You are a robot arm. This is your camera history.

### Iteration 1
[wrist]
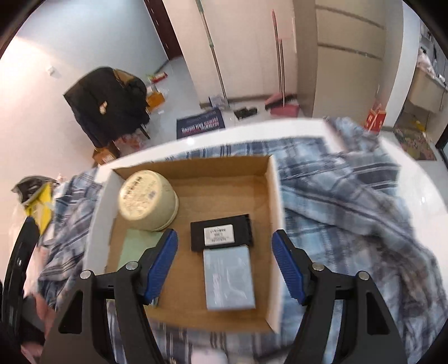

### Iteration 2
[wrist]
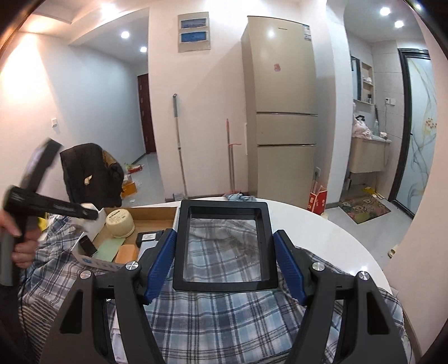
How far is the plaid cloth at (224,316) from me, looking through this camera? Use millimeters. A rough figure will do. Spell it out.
two hundred two millimetres
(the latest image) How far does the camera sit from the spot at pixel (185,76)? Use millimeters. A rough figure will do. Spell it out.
one thousand three hundred eighty-three millimetres
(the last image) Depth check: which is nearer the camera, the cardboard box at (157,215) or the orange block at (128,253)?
the orange block
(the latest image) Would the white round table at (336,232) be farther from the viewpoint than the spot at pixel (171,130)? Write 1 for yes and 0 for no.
0
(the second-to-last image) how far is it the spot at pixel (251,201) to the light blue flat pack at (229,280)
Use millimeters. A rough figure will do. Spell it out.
ninety-five millimetres
